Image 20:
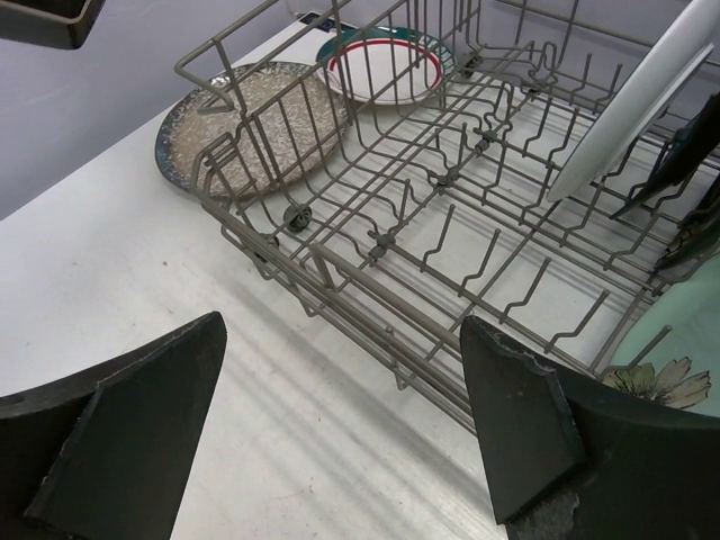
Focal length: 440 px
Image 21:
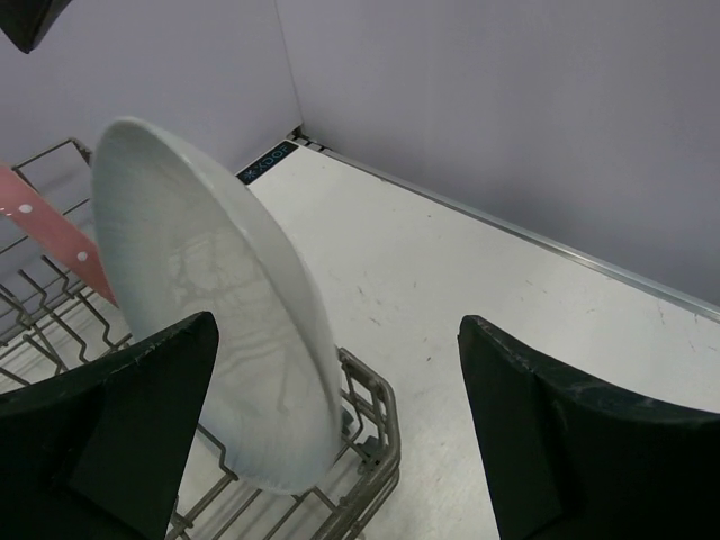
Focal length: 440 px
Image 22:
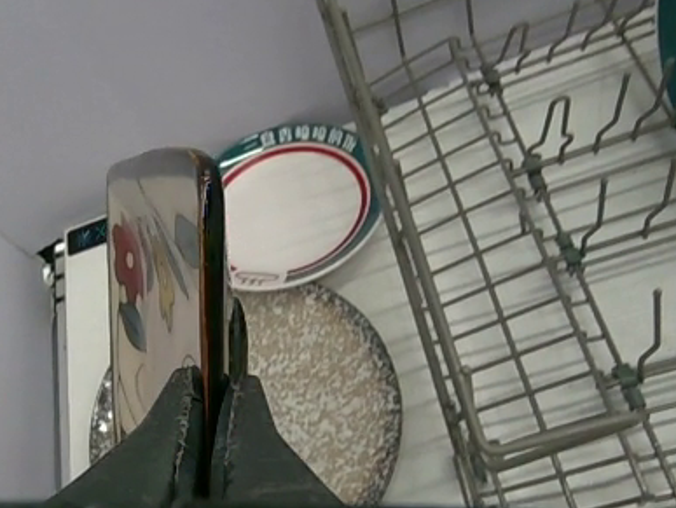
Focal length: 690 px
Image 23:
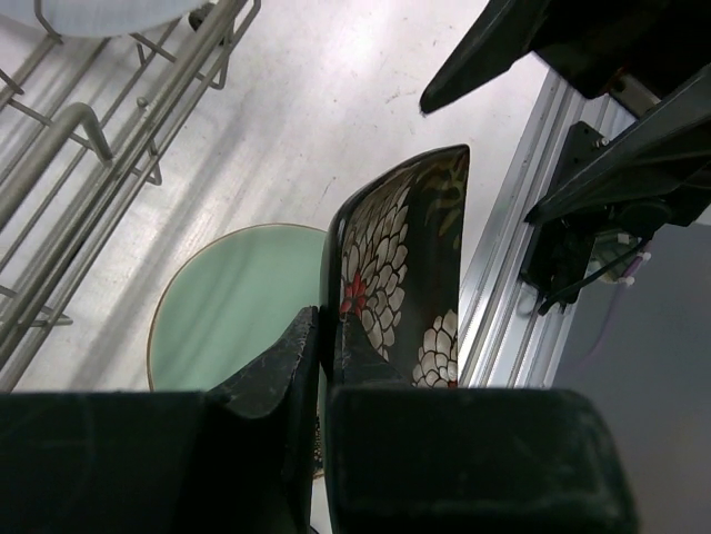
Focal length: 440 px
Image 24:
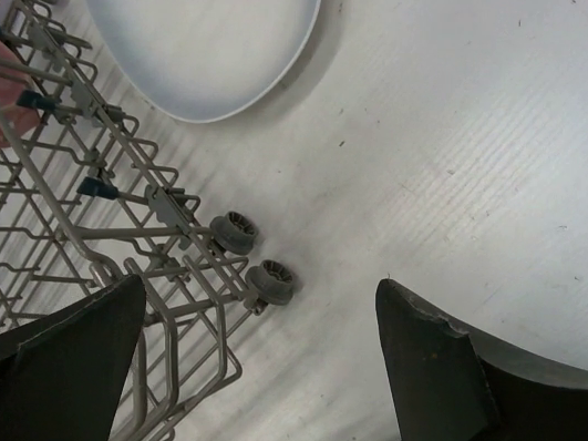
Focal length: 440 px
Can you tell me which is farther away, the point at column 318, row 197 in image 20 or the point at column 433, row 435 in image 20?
That's the point at column 318, row 197 in image 20.

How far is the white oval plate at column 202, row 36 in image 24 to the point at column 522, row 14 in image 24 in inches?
Best guess: 8.8 inches.

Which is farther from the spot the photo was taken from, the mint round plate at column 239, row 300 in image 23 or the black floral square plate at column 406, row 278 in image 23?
The mint round plate is further away.

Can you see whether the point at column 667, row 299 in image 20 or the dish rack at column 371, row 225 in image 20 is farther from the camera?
The dish rack at column 371, row 225 in image 20 is further away.

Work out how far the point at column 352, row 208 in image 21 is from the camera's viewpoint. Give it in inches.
The depth is 22.6 inches.

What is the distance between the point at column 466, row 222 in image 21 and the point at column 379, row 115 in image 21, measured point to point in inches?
~7.5 inches

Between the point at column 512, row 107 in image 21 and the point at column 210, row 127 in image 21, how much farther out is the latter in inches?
Roughly 5.3 inches farther from the camera.

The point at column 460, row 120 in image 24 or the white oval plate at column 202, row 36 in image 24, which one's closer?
The point at column 460, row 120 in image 24, by the look of it.

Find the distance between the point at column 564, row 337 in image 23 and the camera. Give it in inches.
I'd estimate 17.7 inches.

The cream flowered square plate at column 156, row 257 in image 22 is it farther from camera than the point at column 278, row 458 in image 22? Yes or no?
Yes.

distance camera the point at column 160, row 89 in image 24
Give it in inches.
13.5 inches, roughly.

